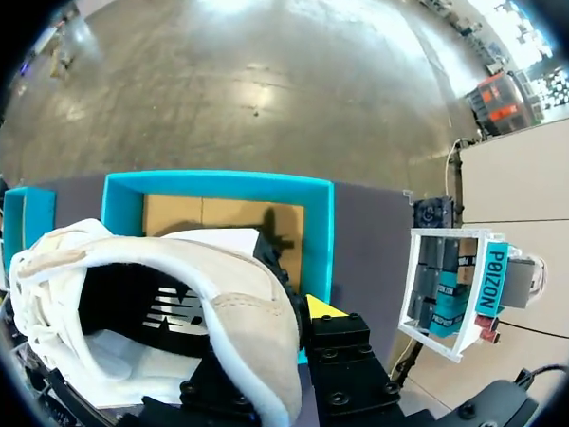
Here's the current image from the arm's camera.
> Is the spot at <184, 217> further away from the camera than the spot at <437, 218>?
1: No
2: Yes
1: No
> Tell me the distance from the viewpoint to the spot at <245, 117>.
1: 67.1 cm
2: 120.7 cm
2: 120.7 cm
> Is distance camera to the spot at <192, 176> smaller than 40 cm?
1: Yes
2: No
1: Yes
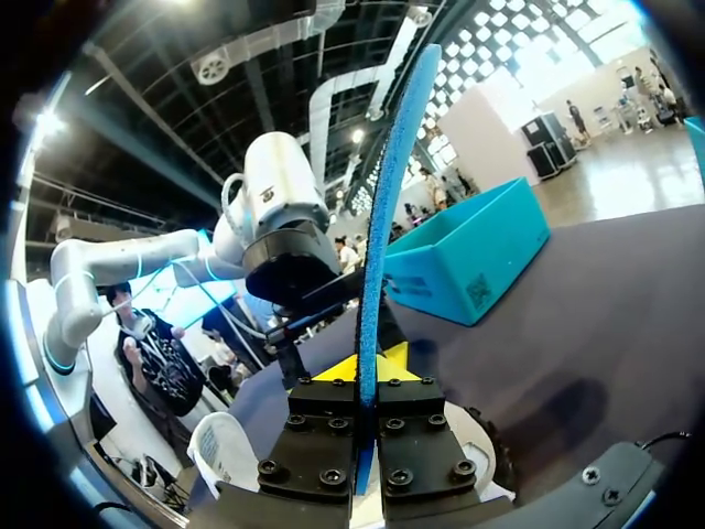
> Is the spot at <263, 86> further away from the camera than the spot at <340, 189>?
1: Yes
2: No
2: No
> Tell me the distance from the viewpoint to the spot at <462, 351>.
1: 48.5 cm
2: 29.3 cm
2: 29.3 cm
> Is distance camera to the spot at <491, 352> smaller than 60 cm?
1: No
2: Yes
2: Yes
